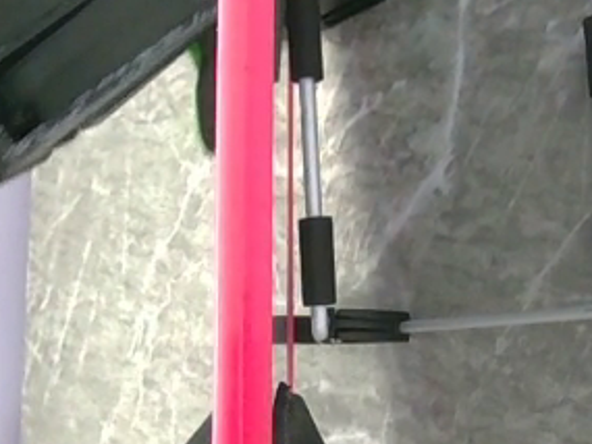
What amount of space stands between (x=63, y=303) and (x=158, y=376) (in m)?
0.17

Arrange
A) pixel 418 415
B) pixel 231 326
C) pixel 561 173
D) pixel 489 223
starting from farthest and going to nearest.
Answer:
pixel 418 415 → pixel 489 223 → pixel 561 173 → pixel 231 326

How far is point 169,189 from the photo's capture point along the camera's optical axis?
0.53 m

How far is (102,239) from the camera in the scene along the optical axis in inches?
24.13

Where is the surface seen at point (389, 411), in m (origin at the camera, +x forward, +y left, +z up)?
(0.368, -0.043, -0.087)

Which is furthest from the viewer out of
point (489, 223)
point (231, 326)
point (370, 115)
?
point (370, 115)

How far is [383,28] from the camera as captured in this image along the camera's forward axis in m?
0.37

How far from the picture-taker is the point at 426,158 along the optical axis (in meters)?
0.35

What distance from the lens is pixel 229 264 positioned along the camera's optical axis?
0.10 m

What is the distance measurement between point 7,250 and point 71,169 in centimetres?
15.7

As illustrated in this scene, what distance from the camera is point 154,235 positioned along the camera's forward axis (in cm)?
54.4

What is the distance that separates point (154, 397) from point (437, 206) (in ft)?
0.94

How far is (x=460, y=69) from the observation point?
0.34 metres

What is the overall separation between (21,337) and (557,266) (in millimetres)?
619

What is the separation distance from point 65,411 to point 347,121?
42.3 cm

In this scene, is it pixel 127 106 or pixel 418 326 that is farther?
pixel 127 106

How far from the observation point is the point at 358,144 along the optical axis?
15.11 inches

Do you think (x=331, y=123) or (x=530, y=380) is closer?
(x=530, y=380)

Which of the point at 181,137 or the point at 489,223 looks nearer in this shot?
the point at 489,223

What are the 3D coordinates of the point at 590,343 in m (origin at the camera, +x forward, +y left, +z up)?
(0.287, -0.105, -0.043)

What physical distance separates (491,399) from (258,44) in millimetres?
251

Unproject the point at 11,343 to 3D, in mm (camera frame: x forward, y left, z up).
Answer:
(787, 278, -119)

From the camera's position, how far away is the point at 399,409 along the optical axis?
1.191ft
